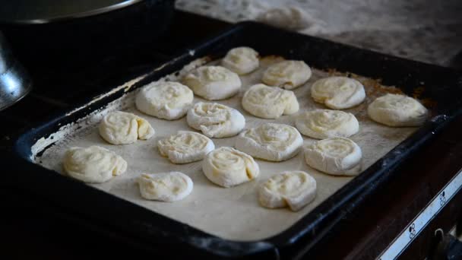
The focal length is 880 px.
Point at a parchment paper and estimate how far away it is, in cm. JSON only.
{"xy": [210, 196], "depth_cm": 105.6}
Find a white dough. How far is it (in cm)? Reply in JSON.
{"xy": [270, 141], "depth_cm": 113.6}
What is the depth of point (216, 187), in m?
1.072
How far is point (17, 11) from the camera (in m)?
1.194
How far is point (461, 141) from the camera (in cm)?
113.1
